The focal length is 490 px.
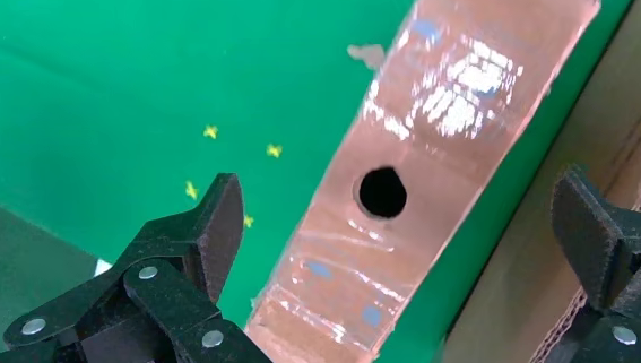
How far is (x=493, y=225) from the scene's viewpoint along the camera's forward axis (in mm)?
383

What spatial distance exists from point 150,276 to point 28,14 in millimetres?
437

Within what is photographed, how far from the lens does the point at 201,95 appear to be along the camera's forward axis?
1.382 feet

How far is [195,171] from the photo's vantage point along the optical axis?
17.79 inches

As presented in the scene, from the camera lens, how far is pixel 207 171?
1.469 feet

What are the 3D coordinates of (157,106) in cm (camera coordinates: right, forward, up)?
(-14.0, 43.9, 6.5)

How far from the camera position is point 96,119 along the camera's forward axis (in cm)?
46.4

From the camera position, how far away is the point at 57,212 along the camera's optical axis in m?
0.519

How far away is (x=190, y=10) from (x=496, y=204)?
286 mm

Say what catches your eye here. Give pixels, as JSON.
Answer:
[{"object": "box", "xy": [438, 154]}, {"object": "carton wall", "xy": [620, 165]}]

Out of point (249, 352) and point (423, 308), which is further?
point (423, 308)

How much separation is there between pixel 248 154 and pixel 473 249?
204 millimetres

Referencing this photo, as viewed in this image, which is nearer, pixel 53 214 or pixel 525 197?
pixel 525 197

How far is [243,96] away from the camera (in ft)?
1.344

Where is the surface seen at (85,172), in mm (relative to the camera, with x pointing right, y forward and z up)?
(-223, 492, 9)

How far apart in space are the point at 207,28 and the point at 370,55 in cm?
13.4

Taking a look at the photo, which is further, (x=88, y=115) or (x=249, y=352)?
(x=88, y=115)

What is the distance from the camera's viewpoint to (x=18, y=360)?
0.087 m
